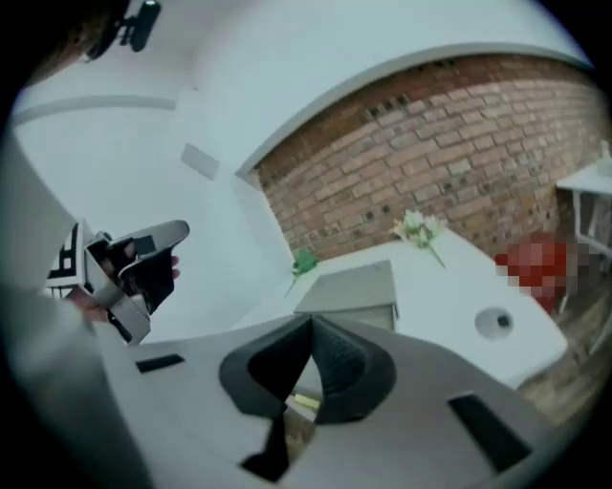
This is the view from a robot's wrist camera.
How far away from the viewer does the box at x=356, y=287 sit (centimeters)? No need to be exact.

Approx. 33 centimeters

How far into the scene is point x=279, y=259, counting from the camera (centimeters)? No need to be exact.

Approx. 82 centimeters

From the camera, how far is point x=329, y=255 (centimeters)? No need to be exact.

Approx. 78 centimeters

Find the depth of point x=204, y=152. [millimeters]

Approx. 585 millimeters

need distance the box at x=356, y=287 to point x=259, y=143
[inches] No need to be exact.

Approx. 29 inches

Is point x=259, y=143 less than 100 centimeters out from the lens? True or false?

True

